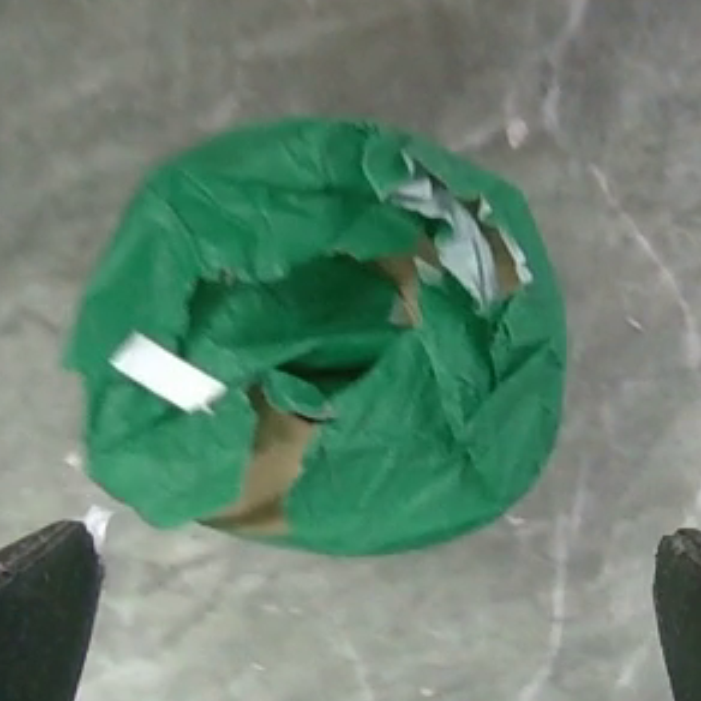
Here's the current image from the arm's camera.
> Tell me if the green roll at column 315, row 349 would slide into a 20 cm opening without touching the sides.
Yes.
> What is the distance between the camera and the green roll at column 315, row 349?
~22 cm.
